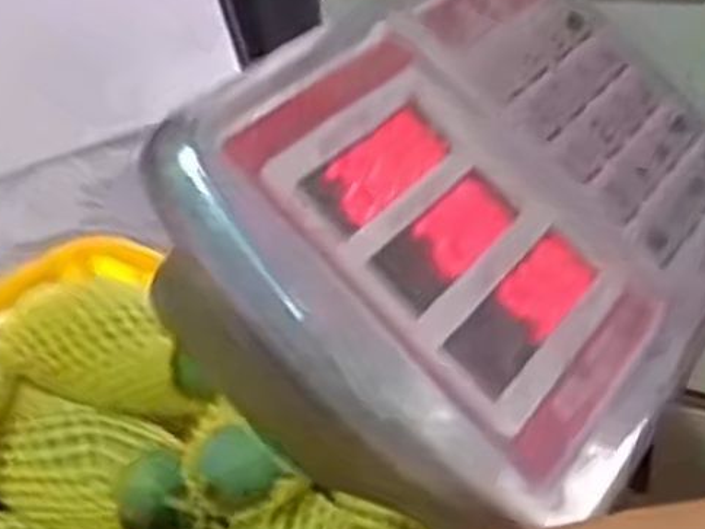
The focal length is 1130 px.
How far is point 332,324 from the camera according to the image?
30.7 centimetres

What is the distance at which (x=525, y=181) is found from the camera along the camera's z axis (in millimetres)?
382

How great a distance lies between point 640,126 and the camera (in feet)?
1.384

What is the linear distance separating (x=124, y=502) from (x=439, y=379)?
0.309 metres

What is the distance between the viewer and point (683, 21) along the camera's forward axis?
55.5cm

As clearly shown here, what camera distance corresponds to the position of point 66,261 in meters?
0.791

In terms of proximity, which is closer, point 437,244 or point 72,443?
point 437,244

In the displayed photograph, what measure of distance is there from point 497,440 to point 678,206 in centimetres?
14.7

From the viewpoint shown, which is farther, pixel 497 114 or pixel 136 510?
pixel 136 510

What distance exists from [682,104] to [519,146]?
0.098 metres

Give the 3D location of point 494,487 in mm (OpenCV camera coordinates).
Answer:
(38, 59, 306)

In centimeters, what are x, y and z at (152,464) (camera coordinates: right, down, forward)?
(-10.3, 10.2, 58.3)

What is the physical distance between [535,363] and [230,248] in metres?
0.099

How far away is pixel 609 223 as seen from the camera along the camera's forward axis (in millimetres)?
393

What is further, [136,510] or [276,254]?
[136,510]

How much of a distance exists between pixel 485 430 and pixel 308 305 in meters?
0.060

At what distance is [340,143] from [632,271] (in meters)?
0.112

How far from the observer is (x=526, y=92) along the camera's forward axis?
402mm

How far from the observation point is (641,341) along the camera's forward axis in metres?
0.364

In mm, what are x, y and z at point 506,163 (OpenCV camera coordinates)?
(52, -34, 382)

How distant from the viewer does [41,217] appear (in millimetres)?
1481

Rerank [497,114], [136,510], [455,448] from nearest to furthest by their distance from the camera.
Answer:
[455,448], [497,114], [136,510]

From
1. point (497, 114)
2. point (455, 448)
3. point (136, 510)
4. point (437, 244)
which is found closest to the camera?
point (455, 448)
